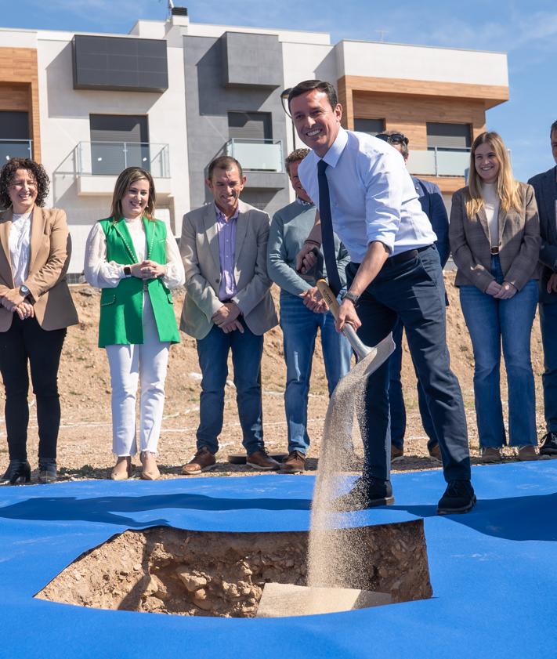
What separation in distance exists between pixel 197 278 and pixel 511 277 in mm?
2258

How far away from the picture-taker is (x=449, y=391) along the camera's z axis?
3.77 meters

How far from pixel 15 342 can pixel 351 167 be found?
2.81 m

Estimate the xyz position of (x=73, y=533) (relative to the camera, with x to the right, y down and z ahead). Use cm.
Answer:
(-96, 95, 359)

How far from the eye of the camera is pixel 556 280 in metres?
5.53

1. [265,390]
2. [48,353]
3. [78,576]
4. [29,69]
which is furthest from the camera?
[29,69]

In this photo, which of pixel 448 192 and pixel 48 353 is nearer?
pixel 48 353

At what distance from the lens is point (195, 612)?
3.66m

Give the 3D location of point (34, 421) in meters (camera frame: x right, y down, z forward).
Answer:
(-3.44, 1.30, 10.85)

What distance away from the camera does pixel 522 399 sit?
5418 millimetres

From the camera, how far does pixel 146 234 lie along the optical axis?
5492mm

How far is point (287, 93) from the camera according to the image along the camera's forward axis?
391 inches

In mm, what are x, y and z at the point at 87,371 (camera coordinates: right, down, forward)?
(-3377, 747, 13562)

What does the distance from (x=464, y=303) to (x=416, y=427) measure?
333 cm

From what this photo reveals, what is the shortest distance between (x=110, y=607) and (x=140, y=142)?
2112cm

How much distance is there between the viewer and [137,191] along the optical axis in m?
5.43

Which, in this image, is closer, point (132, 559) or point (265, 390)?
point (132, 559)

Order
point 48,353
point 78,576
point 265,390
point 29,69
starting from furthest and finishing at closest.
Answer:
point 29,69 > point 265,390 > point 48,353 > point 78,576

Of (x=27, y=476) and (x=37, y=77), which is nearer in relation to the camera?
(x=27, y=476)

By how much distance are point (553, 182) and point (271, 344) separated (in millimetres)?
9727

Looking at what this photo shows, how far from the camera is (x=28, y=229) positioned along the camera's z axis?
17.7 ft

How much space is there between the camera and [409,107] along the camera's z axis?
25.0 metres

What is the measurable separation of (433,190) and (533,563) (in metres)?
3.45
